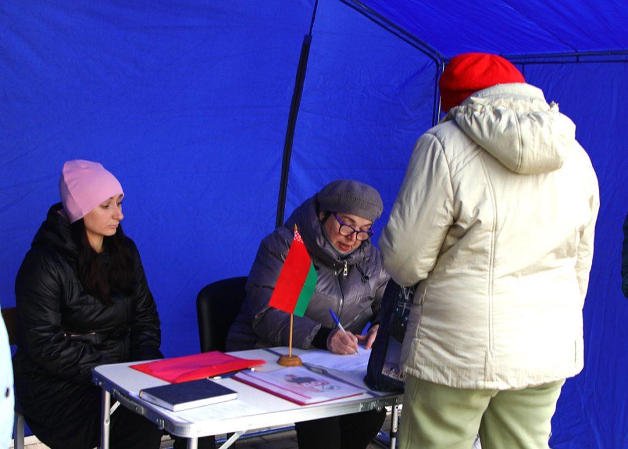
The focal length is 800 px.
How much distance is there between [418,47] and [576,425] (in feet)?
6.79

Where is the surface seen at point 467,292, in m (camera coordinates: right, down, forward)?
(0.37, 0.17, 1.96)

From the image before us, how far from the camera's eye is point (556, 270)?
6.68ft

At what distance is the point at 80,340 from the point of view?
2926mm

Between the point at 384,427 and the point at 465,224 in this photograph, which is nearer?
the point at 465,224

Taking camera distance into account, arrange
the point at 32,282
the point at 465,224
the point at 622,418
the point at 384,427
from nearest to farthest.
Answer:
the point at 465,224 → the point at 32,282 → the point at 622,418 → the point at 384,427

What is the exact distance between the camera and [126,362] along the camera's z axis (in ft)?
9.89

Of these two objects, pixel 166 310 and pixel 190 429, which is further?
pixel 166 310

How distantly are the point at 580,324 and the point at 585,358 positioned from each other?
1670 mm

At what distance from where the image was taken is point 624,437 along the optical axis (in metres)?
3.59

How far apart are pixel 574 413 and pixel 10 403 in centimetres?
311

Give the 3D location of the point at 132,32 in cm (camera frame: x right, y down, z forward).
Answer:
(-82, -86, 362)

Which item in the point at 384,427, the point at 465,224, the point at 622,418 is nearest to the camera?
the point at 465,224

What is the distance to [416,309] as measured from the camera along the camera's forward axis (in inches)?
81.2

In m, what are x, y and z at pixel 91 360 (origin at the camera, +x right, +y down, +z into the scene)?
(-0.79, 0.49, 2.86)

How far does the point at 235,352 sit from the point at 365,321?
63 centimetres

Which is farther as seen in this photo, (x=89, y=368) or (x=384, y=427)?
(x=384, y=427)

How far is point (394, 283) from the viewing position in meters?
2.21

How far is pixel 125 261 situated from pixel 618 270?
213cm

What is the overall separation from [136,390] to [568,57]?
2552mm

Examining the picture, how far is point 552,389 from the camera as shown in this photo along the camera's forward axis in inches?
82.4

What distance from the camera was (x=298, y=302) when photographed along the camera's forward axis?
2.66 m

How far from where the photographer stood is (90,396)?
2.83m
